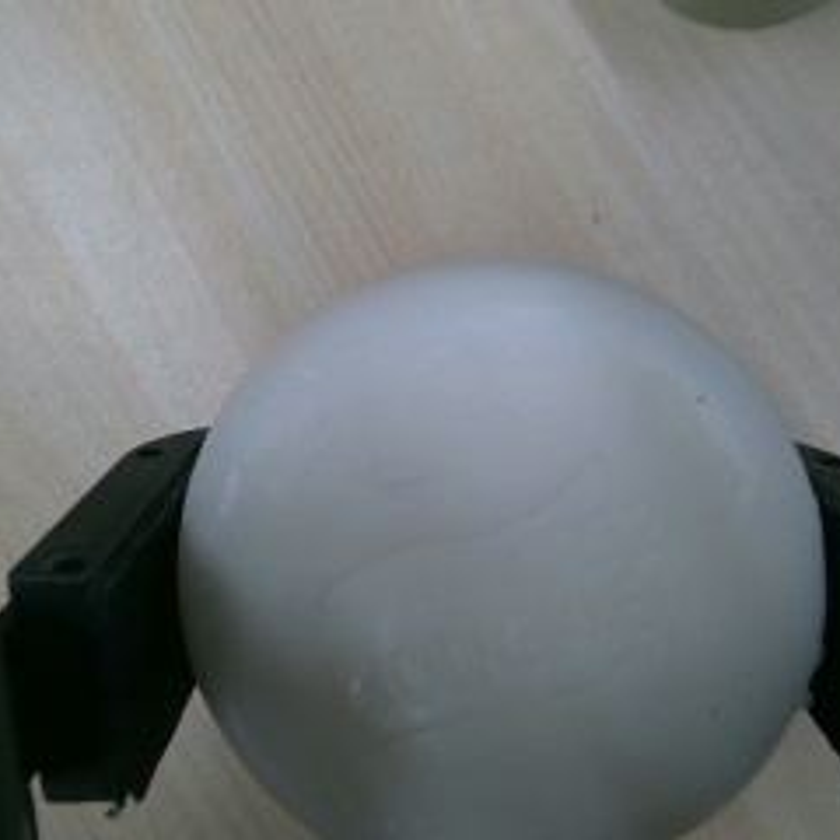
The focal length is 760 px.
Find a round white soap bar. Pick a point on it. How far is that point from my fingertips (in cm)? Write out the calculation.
Where the fingertips would meet: pixel (461, 463), depth ~ 11.2 cm
Round white soap bar: pixel (502, 568), depth ~ 6.8 cm
Ahead = object depth - fingertip depth = 6.8 - 11.2 = -4.4 cm
Right of the fingertips ~ 0.0 cm
Down from the fingertips ~ 0.7 cm
Straight-line distance = sqrt(ahead**2 + right**2 + down**2) = sqrt((-4.4)**2 + 0.0**2 + 0.7**2) = 4.5 cm
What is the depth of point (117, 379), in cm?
13.5
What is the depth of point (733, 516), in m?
0.070
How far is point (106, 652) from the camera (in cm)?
6.6
